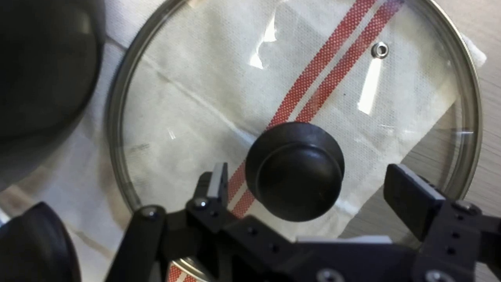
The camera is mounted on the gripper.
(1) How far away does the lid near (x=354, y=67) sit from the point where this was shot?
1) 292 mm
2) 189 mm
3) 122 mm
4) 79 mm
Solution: 2
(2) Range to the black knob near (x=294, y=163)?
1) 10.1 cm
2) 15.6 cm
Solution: 2
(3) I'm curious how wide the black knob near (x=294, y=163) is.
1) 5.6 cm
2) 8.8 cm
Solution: 1
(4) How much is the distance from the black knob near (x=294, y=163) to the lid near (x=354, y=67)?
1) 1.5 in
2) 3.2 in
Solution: 2
